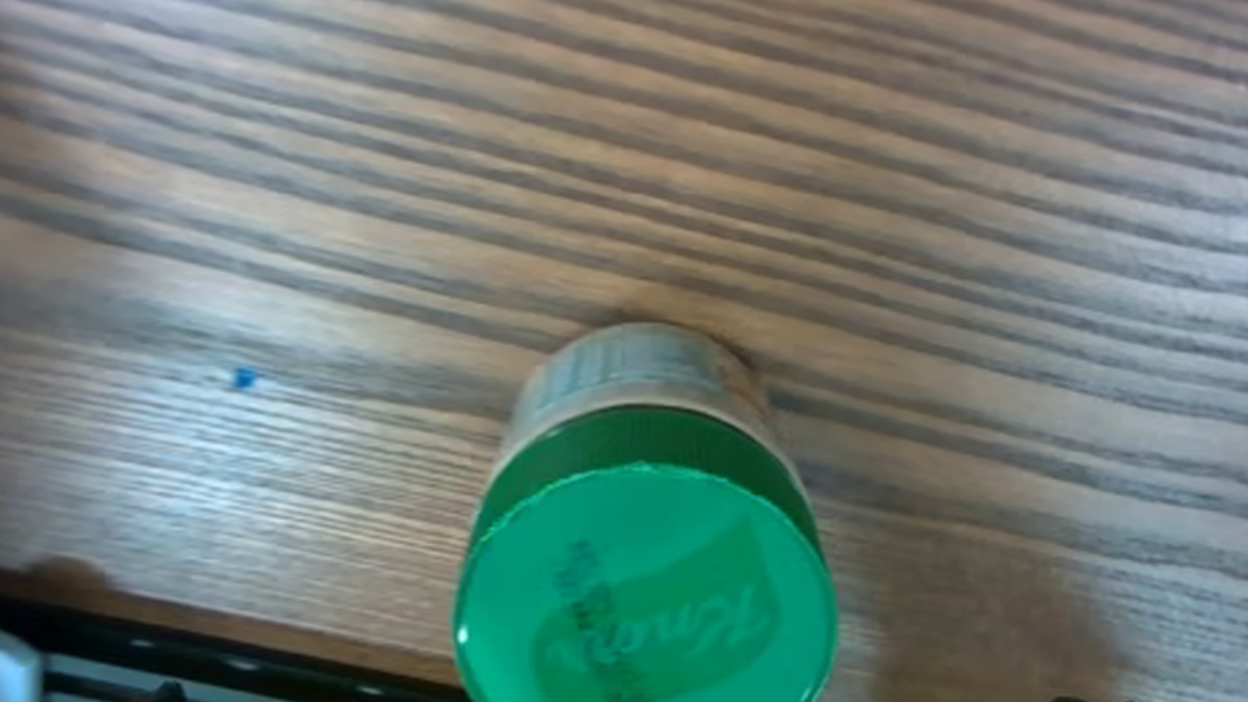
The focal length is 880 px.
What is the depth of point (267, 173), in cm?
20.2
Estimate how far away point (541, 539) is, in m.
0.14
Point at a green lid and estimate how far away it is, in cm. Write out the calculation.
Pixel: (641, 609)
Edges: (458, 595), (829, 595)
Size in the image = 829 - 458 = 371 px
Actual size: about 6.2 cm
Distance = focal length * actual size / size in the image = 880 * 6.2 / 371 = 14.7 cm
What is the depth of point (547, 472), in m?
0.14
